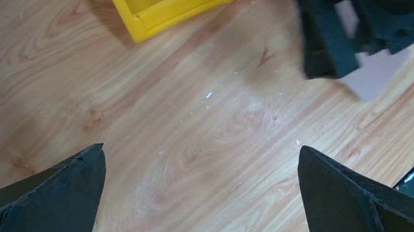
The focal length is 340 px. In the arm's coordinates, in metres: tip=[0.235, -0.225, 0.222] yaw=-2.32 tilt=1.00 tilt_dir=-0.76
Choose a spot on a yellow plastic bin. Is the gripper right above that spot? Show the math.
Yellow plastic bin: at (180, 8)
Going straight down, the gripper lands at: (195, 151)
Error right in the picture ≈ -0.018 m
Error up in the picture ≈ 0.138 m
Picture right, in the arm's axes = (cos(yaw), sin(yaw)) = (cos(-2.32), sin(-2.32)) = (-0.681, -0.732)
Picture up, in the arm's axes = (-sin(yaw), cos(yaw)) = (0.732, -0.681)
Move = error right * picture right + error up * picture up = -0.018 * (-0.681, -0.732) + 0.138 * (0.732, -0.681) = (0.113, -0.081) m
New position = tip + move = (0.235, -0.225) + (0.113, -0.081) = (0.348, -0.306) m
Distance to move = sqrt(0.113^2 + (-0.081)^2) = 0.139 m
Lined up (within 0.02 m)? 0.139 >= 0.02, so no
